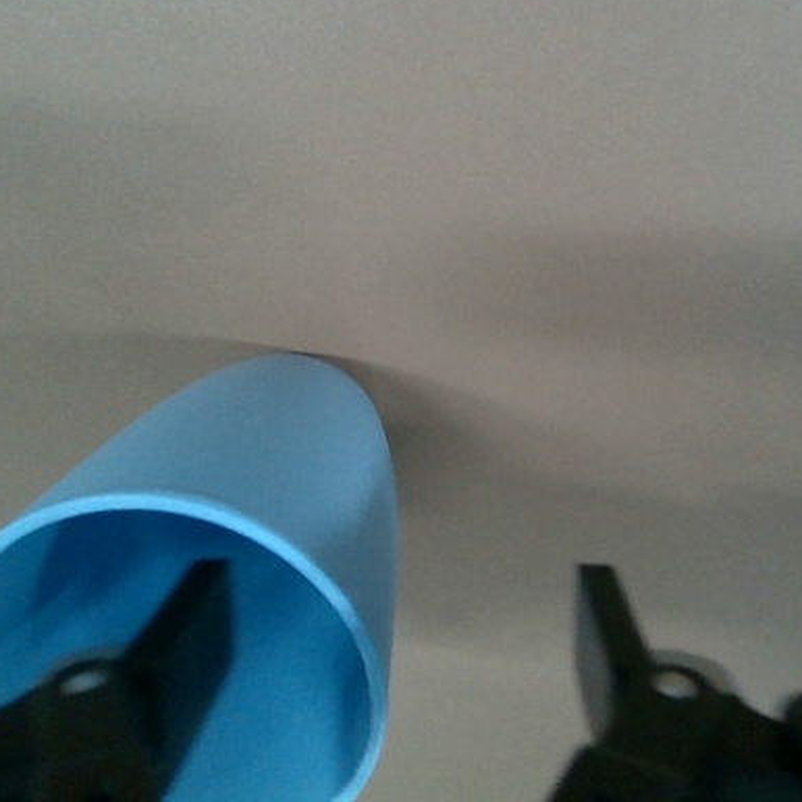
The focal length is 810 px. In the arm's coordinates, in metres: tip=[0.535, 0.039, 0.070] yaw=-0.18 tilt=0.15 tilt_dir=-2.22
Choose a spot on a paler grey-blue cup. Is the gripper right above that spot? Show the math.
Paler grey-blue cup: pixel (260, 470)
Where the gripper would land: (409, 599)
Offset right in the image ≈ -0.024 m
Offset up in the image ≈ 0.036 m
Image right, in the arm's axes = (cos(yaw), sin(yaw)) = (cos(-0.18), sin(-0.18)) = (0.984, -0.179)
Image up, in the arm's axes = (-sin(yaw), cos(yaw)) = (0.179, 0.984)
Move = offset right · image right + offset up · image up = -0.024 · (0.984, -0.179) + 0.036 · (0.179, 0.984) = (-0.017, 0.040) m
Target = tip + move = (0.535, 0.039) + (-0.017, 0.040) = (0.518, 0.079) m
Distance to move = √((-0.017)² + 0.040²) = 0.043 m
Lined up (within 0.02 m)? 0.043 ≥ 0.02, so no
